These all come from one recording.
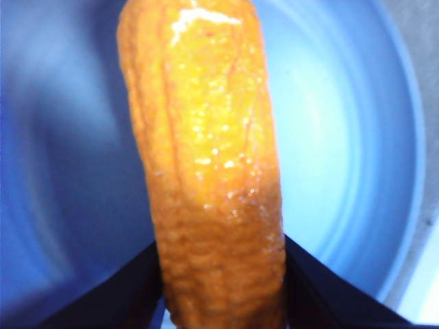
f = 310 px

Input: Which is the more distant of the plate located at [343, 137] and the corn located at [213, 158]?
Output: plate
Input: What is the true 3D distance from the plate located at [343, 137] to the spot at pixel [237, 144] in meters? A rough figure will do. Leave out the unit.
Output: 0.12
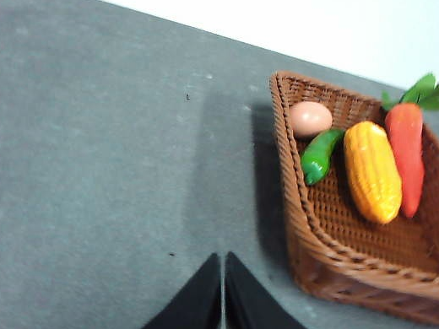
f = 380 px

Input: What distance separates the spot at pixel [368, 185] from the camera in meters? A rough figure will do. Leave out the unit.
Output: 0.33
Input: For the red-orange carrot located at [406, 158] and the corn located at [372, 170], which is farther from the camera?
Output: red-orange carrot
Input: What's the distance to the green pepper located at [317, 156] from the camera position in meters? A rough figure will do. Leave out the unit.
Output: 0.36
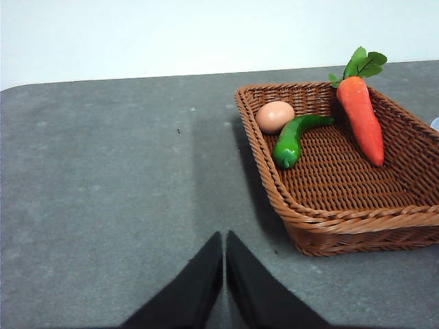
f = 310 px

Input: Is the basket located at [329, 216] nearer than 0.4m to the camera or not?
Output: Yes
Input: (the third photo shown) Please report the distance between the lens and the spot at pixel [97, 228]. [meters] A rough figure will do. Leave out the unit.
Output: 0.30
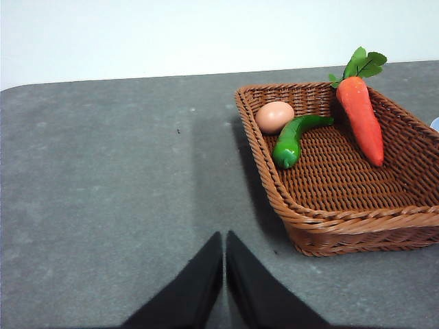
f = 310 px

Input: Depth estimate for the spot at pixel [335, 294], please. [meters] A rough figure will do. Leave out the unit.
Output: 0.24
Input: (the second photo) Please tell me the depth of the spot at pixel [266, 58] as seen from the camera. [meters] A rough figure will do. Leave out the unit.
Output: 0.68
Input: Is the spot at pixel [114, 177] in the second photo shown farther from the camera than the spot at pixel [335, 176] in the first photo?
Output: Yes
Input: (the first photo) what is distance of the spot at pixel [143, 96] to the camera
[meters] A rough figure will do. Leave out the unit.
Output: 0.09
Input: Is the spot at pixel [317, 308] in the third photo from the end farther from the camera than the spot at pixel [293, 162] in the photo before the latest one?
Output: No
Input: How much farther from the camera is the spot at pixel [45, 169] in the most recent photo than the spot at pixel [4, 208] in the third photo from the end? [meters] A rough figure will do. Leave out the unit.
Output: 0.13
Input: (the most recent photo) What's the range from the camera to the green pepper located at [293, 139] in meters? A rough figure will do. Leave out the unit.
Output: 0.36
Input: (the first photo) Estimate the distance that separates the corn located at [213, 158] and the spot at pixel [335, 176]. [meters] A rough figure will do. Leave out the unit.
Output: 0.12
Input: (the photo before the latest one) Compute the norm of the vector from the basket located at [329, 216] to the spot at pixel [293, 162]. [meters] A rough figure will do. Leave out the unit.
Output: 0.14
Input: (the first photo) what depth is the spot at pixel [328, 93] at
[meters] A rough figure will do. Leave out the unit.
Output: 0.19
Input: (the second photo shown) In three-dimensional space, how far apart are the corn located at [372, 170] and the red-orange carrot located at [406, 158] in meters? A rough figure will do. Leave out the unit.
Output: 0.08
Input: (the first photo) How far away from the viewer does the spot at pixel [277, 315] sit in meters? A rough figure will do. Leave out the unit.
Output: 0.10
